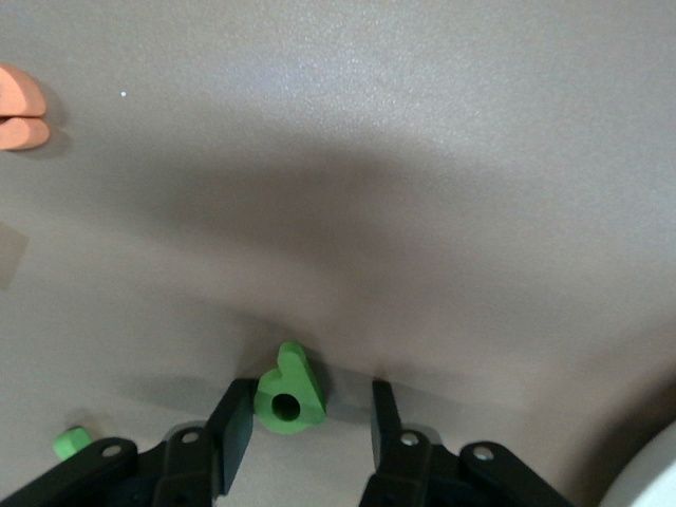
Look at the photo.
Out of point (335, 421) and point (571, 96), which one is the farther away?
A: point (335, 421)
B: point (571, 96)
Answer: A: point (335, 421)
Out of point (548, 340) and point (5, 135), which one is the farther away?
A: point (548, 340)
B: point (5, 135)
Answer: A: point (548, 340)
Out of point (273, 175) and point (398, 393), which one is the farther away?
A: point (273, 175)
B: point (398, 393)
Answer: B: point (398, 393)
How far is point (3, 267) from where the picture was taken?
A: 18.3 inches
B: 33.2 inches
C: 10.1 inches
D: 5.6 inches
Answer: D: 5.6 inches
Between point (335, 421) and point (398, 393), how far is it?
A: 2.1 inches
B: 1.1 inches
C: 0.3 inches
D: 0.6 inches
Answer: B: 1.1 inches
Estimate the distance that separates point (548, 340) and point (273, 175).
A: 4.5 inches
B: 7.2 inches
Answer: A: 4.5 inches
